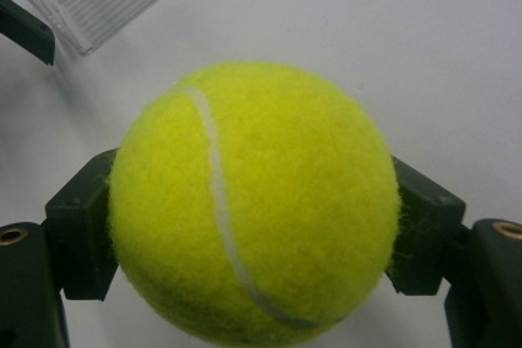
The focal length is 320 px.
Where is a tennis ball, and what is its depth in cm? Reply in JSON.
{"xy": [254, 199], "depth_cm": 5.6}
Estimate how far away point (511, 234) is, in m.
0.066
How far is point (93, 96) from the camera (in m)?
0.243
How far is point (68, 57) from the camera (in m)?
0.272
